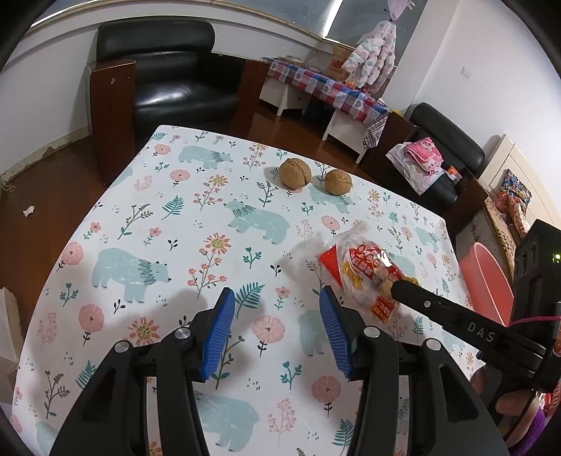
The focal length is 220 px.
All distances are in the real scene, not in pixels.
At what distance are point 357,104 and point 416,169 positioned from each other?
636 millimetres

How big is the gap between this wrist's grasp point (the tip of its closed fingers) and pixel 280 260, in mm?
55

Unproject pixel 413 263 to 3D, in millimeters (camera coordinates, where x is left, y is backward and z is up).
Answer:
(-174, -240, -33)

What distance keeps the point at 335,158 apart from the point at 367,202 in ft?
4.58

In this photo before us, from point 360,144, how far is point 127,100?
1.56 m

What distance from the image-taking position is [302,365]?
0.13 metres

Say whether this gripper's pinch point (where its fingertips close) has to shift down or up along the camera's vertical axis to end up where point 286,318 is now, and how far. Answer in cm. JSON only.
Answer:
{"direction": "down", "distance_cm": 2.4}

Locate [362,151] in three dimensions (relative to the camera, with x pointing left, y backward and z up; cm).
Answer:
(-65.8, -151.8, 67.8)

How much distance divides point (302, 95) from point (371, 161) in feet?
3.31

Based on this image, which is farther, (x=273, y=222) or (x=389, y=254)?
(x=389, y=254)

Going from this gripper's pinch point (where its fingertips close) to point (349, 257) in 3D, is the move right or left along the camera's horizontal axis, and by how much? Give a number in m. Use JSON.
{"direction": "right", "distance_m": 0.061}

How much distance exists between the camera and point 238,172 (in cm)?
24.1

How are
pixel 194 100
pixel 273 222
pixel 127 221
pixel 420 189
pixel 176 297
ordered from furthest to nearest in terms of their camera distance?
1. pixel 420 189
2. pixel 194 100
3. pixel 273 222
4. pixel 127 221
5. pixel 176 297

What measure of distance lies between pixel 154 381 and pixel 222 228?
0.443 ft

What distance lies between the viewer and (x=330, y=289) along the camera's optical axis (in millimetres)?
115

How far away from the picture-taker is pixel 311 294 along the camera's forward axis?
6.73 inches

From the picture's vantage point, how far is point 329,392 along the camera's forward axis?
12.1 centimetres

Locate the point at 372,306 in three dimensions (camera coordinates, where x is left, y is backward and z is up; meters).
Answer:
(-0.079, -0.164, -0.058)

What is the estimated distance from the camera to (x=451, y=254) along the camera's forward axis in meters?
0.28

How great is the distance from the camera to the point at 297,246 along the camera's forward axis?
198 mm

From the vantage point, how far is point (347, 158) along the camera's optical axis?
1.61m

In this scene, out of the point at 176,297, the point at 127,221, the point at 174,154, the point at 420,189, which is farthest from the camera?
the point at 420,189

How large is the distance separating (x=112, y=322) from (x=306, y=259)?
166 millimetres

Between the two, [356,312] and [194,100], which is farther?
[194,100]

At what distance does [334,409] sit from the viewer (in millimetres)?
112

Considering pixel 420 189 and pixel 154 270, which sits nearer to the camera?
pixel 154 270

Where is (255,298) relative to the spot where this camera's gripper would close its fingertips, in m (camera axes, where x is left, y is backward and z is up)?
(0.017, -0.023, -0.010)
